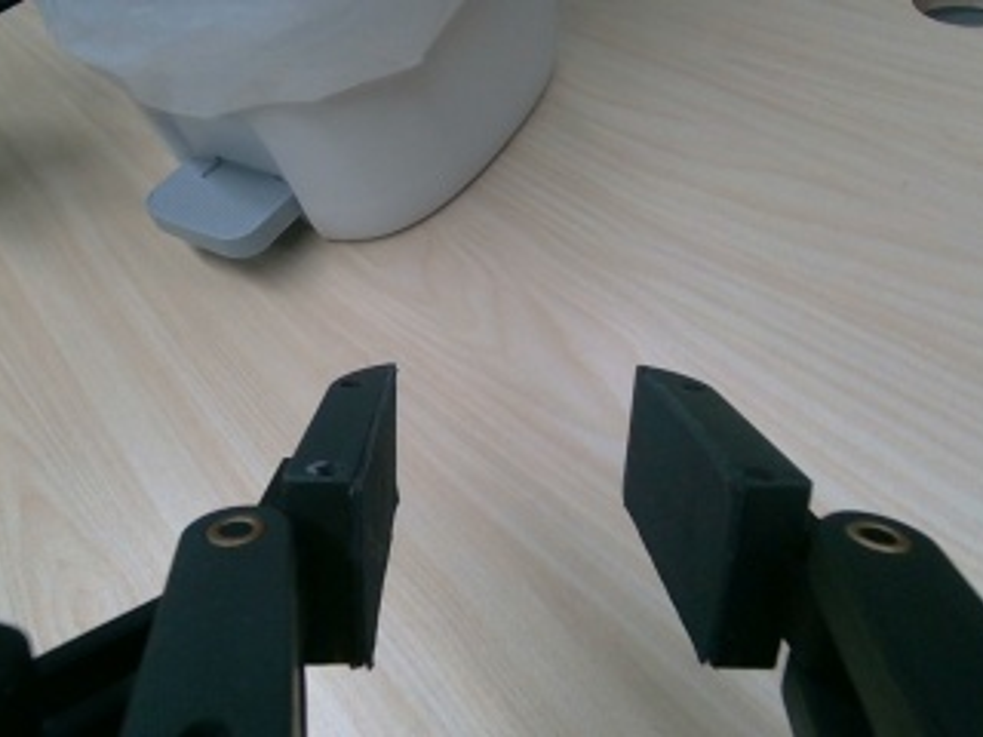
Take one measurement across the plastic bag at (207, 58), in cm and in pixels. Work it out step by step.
True span ~ 12.0 cm
Opposite edges: (78, 58), (422, 58)
Apparent span = 422 - 78 = 344 px
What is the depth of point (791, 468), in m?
0.07
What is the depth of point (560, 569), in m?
0.20
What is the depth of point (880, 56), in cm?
29.5
